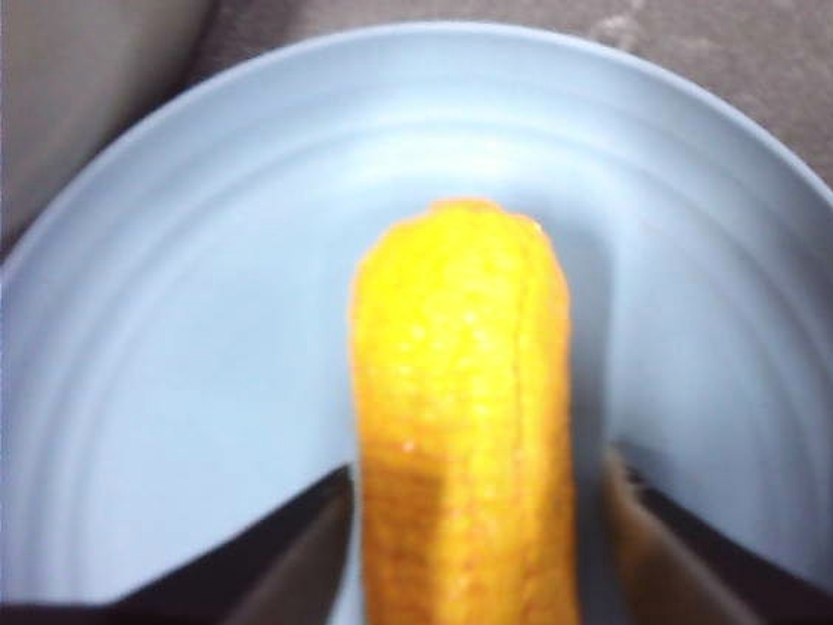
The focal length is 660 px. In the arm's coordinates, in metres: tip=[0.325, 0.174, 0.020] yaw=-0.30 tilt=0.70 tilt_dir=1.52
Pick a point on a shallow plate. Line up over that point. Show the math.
Shallow plate: pixel (756, 358)
Spot straight below the gripper: (483, 480)
Gap right in the image ≈ 0.055 m
Gap up in the image ≈ 0.025 m
Image right, in the arm's axes = (cos(yaw), sin(yaw)) = (cos(-0.30), sin(-0.30)) = (0.955, -0.296)
Image up, in the arm's axes = (-sin(yaw), cos(yaw)) = (0.296, 0.955)
Move = gap right × image right + gap up × image up = 0.055 × (0.955, -0.296) + 0.025 × (0.296, 0.955) = (0.060, 0.008) m
Target = tip + move = (0.325, 0.174) + (0.060, 0.008) = (0.385, 0.182) m
Distance to move = √(0.060² + 0.008²) = 0.061 m
Lined up before moving (within 0.02 m)? 0.061 ≥ 0.02, so no
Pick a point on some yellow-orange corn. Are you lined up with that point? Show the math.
Yellow-orange corn: pixel (461, 291)
Spot straight below the gripper: (483, 480)
Gap right in the image ≈ 0.002 m
Gap up in the image ≈ 0.029 m
Image right, in the arm's axes = (cos(yaw), sin(yaw)) = (cos(-0.30), sin(-0.30)) = (0.955, -0.296)
Image up, in the arm's axes = (-sin(yaw), cos(yaw)) = (0.296, 0.955)
Move = gap right × image right + gap up × image up = 0.002 × (0.955, -0.296) + 0.029 × (0.296, 0.955) = (0.010, 0.027) m
Target = tip + move = (0.325, 0.174) + (0.010, 0.027) = (0.335, 0.201) m
Distance to move = √(0.010² + 0.027²) = 0.029 m
Lined up (within 0.02 m)? 0.029 ≥ 0.02, so no
